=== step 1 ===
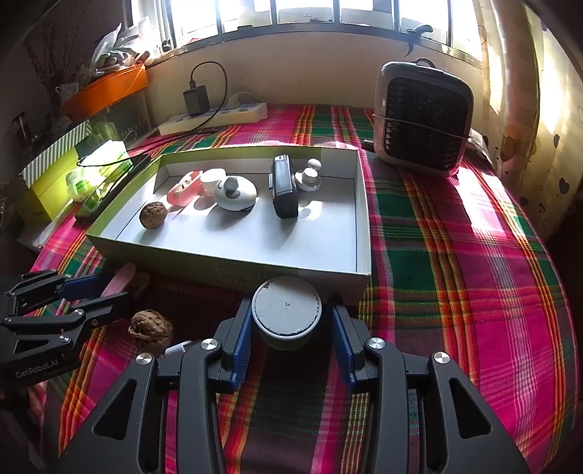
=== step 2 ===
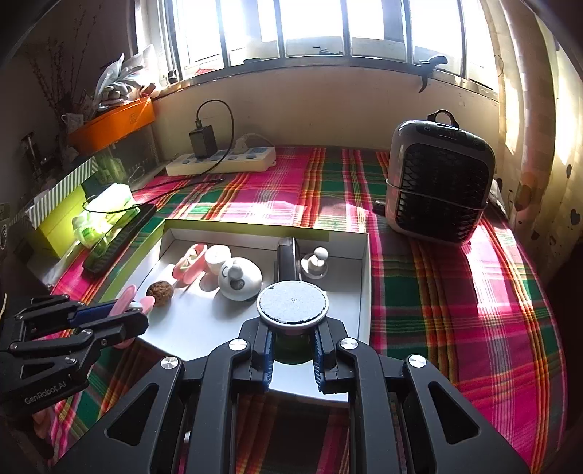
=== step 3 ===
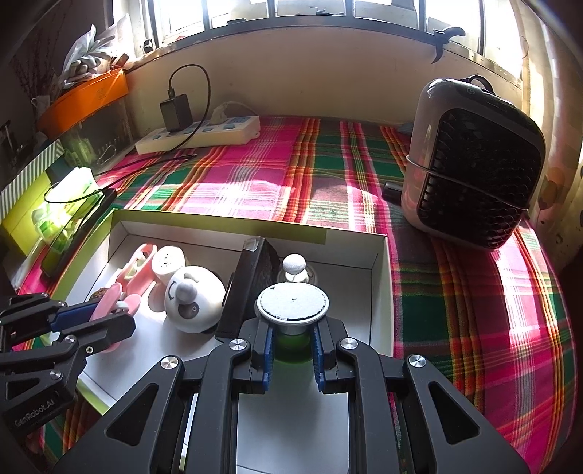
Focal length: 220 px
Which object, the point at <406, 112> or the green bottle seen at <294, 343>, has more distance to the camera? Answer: Given the point at <406, 112> and the green bottle seen at <294, 343>, the farther one from the lens is the point at <406, 112>.
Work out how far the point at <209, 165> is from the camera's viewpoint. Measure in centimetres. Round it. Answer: The distance between the lens and the point at <209, 165> is 27 cm.
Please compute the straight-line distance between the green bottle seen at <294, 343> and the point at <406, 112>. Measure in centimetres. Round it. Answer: The point at <406, 112> lies at a distance from the green bottle seen at <294, 343> of about 44 cm.
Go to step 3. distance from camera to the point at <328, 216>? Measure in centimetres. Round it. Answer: The camera sees the point at <328, 216> at a depth of 19 cm.
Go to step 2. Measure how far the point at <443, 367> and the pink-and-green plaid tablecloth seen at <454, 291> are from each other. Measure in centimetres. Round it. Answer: The distance separating the point at <443, 367> and the pink-and-green plaid tablecloth seen at <454, 291> is roughly 8 cm.
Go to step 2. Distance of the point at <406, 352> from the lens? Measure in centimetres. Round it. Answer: The point at <406, 352> lies at roughly 15 cm from the camera.
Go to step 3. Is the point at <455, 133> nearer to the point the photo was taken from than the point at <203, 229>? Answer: yep
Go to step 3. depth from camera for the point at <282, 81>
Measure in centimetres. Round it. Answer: The camera is separated from the point at <282, 81> by 35 cm.
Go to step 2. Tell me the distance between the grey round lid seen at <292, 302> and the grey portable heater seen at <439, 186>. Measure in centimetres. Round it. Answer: Taking depth into account, the grey round lid seen at <292, 302> and the grey portable heater seen at <439, 186> are 19 cm apart.
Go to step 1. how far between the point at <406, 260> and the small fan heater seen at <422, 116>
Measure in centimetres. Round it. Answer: Between the point at <406, 260> and the small fan heater seen at <422, 116>, the distance is 16 cm.
